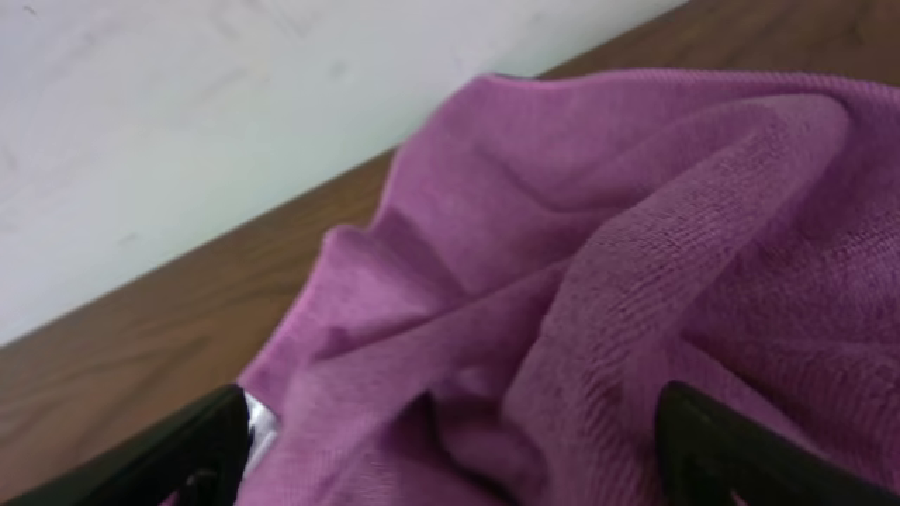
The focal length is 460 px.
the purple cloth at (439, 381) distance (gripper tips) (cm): 5.0
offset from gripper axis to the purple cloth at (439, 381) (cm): left by 0.2, down by 2.7
